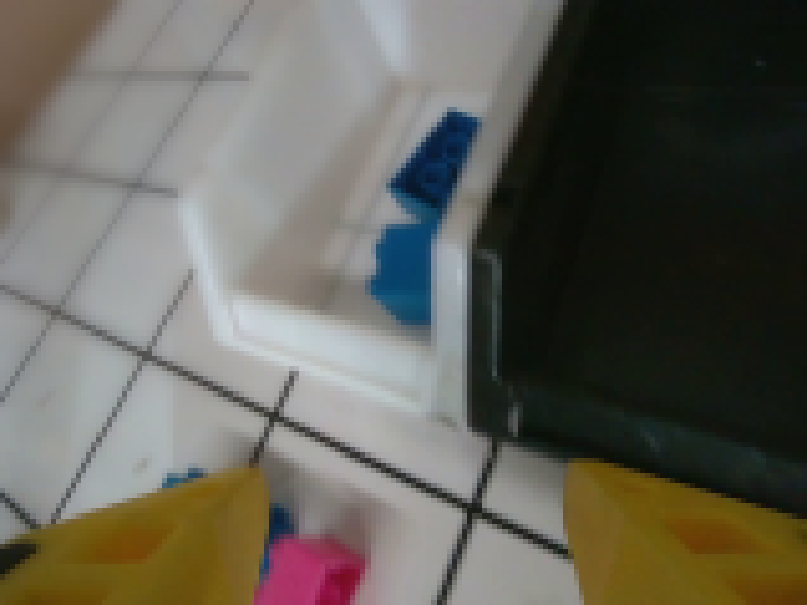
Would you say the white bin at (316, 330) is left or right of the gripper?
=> Left
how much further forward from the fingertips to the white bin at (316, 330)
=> Approximately 9.2 cm
